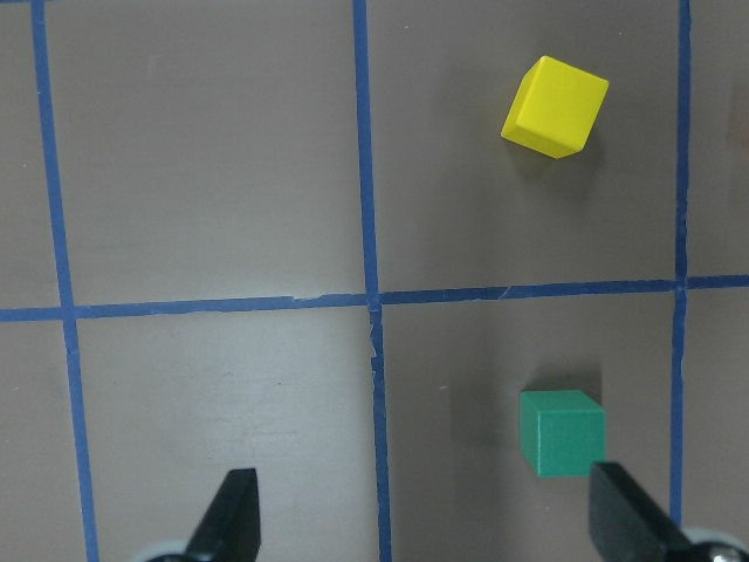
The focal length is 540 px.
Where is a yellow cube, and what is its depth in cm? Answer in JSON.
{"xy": [557, 102], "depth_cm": 36.1}
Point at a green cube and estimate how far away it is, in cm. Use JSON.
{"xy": [563, 424], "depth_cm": 38.7}
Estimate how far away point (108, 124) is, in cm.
41.0
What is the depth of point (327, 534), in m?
0.447
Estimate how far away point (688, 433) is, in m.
0.441
